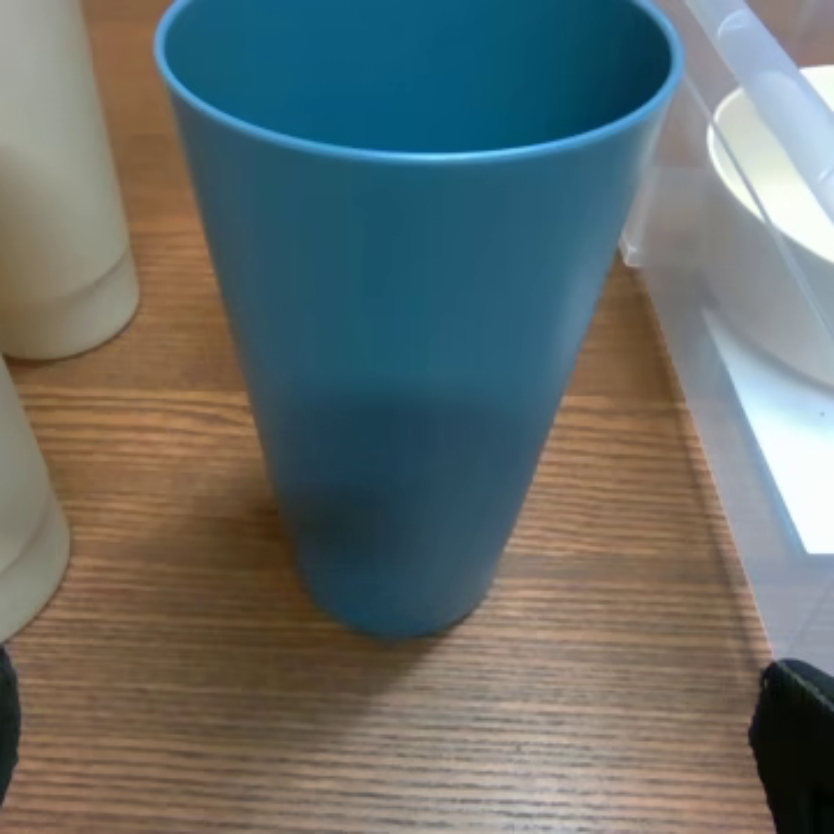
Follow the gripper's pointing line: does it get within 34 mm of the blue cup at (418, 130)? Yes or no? no
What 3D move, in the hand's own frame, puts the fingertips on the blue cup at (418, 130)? 7 mm to the right, 55 mm up and 120 mm forward
